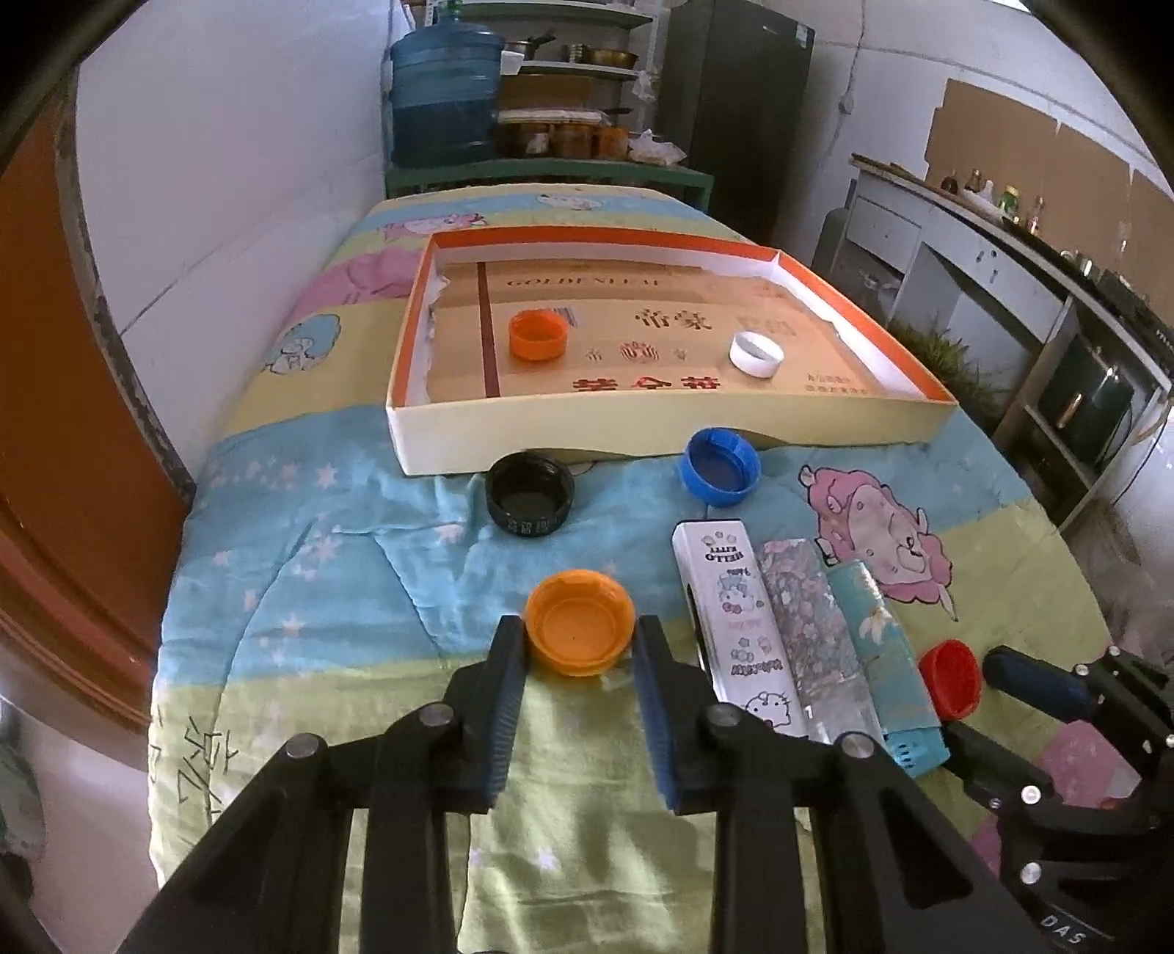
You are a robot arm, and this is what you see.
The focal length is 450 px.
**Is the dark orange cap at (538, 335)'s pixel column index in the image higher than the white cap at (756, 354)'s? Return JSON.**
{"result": "no"}

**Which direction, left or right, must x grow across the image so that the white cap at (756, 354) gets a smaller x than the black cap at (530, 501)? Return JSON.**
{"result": "left"}

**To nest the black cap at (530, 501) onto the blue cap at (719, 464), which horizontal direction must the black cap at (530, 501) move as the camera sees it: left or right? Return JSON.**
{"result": "right"}

